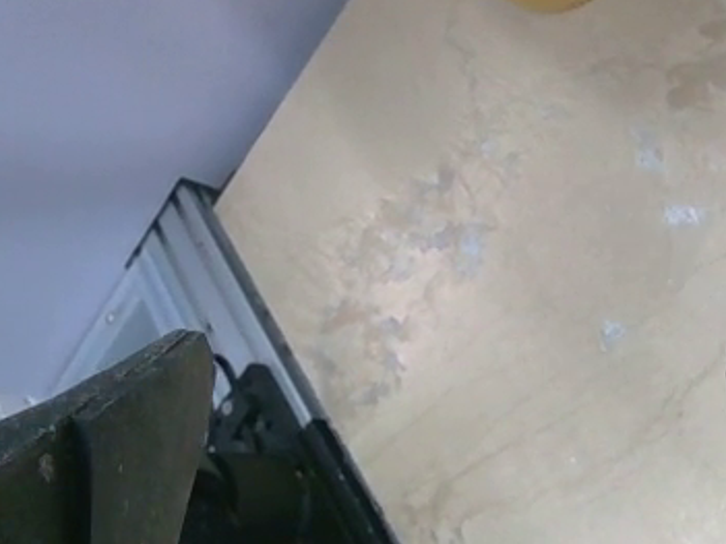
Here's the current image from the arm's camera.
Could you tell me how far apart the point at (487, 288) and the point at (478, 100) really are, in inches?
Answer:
4.7 inches.
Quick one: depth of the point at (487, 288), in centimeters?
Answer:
51.0 centimeters.
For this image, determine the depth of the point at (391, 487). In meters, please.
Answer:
0.535 meters.
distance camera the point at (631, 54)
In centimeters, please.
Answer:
46.5 centimeters.
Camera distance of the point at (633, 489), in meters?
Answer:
0.420 meters.
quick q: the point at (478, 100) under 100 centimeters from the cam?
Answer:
Yes.
